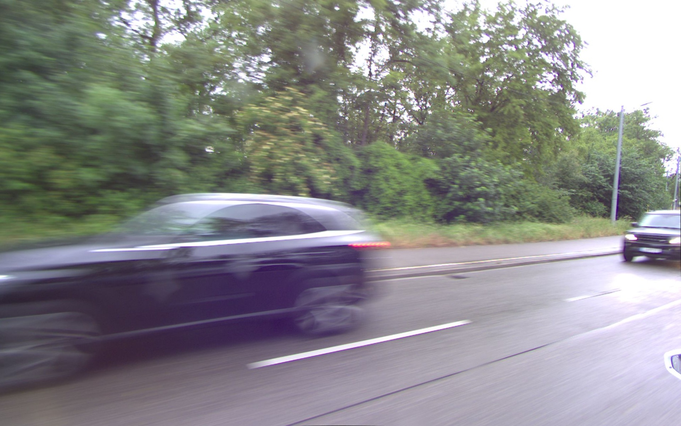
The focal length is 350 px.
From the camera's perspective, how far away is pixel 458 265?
945 cm

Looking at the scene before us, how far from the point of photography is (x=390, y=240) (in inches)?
196

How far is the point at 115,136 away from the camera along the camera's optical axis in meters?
9.20

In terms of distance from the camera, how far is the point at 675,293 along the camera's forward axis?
7152 millimetres

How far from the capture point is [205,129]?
11583mm

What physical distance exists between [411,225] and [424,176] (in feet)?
11.4

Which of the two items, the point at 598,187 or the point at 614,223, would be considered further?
the point at 598,187

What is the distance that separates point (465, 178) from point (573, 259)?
5539 millimetres

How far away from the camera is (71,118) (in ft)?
32.9

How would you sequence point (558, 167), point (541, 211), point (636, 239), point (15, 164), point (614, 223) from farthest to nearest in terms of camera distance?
point (558, 167), point (614, 223), point (541, 211), point (636, 239), point (15, 164)

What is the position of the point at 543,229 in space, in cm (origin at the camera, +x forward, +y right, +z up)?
(1888, 1085, -70)

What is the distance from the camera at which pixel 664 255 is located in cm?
1381

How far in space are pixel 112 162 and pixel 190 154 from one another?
3075 mm

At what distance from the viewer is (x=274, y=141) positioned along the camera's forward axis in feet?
46.0

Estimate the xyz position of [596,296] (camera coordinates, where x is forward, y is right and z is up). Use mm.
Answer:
(6667, 4837, -1483)

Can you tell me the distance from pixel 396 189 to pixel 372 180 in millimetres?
1292

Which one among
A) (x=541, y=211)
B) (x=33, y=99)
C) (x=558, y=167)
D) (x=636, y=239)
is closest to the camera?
(x=33, y=99)

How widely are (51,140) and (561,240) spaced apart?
20.5m

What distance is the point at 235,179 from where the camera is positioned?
1306 centimetres

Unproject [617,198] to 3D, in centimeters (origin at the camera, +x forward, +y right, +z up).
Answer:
(3201, 2513, 145)

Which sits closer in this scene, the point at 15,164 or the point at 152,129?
the point at 15,164

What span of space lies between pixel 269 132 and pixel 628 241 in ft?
46.2
